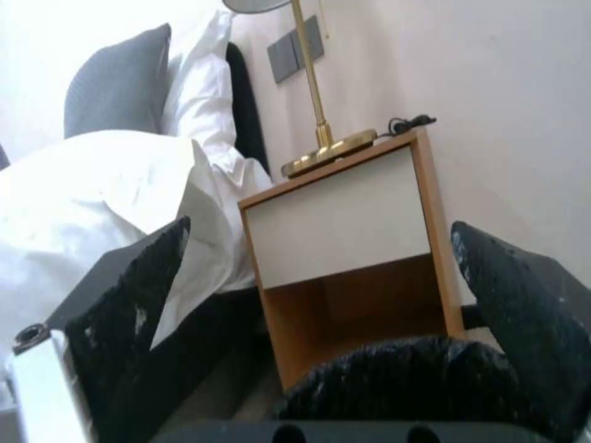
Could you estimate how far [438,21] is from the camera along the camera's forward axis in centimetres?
72.4

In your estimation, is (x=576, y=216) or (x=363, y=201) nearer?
(x=363, y=201)

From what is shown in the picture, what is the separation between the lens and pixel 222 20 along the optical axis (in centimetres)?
91.3

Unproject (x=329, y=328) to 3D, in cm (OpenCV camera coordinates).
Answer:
(9.4, 23.0, 88.5)

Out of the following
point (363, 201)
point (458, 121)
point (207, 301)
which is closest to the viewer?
point (363, 201)

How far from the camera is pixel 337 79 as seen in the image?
2.820 ft

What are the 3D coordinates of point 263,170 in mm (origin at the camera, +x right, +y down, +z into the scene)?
(-108, -129, 954)

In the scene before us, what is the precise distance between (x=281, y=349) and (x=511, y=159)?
2.114 feet

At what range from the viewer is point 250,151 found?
3.148 ft

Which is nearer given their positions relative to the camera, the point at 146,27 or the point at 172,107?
the point at 172,107

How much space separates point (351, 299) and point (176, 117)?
629 millimetres

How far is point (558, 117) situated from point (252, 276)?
2.435 feet

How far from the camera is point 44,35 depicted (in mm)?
1198

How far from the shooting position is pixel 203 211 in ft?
1.690

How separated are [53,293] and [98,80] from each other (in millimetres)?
565

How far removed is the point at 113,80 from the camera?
29.62 inches

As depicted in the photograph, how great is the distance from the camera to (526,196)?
2.322 feet

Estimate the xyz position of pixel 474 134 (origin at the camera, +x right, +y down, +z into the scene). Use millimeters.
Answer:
(437, -167, 732)

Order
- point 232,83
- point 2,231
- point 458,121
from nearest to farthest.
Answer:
point 2,231 → point 458,121 → point 232,83

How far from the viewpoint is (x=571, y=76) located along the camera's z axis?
63.5cm

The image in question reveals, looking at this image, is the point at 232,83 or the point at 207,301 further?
the point at 232,83

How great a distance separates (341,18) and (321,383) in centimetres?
74.5

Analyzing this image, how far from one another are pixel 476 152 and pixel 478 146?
1.2 cm
